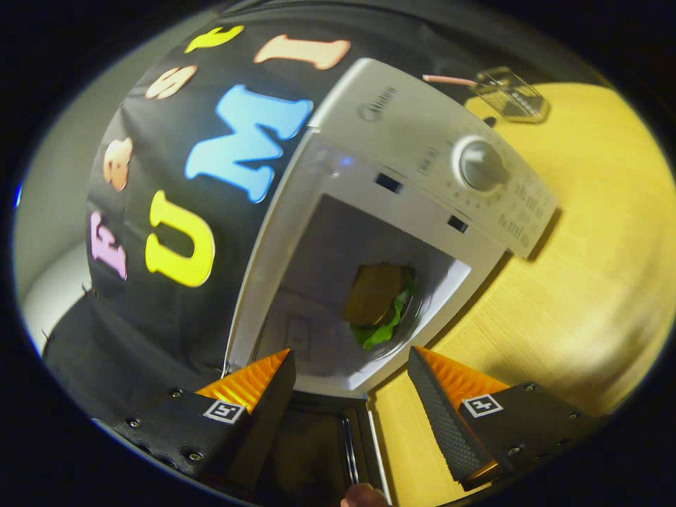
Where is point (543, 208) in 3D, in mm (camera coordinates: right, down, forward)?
(189, -52, 145)

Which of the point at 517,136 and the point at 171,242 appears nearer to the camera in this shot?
the point at 517,136

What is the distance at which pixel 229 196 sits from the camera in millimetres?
567

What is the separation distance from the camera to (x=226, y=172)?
1.784 feet

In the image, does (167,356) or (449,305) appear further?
(167,356)

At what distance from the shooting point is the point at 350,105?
0.113 meters

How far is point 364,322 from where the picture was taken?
273 mm

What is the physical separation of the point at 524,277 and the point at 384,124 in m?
0.211

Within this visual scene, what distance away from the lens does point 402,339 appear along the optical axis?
0.255m

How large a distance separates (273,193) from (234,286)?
0.342m

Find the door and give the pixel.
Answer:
(316, 436)

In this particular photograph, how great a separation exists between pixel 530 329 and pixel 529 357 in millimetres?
31

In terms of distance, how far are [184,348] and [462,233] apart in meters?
1.085

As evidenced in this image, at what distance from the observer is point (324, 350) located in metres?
0.329

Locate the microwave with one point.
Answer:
(344,212)

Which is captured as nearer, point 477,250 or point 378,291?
point 477,250

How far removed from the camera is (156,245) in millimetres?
620

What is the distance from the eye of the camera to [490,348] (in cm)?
18.0

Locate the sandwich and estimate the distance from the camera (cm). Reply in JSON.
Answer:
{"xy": [379, 299], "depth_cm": 27.0}

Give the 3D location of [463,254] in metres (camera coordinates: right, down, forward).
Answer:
(0.116, 0.000, 0.191)
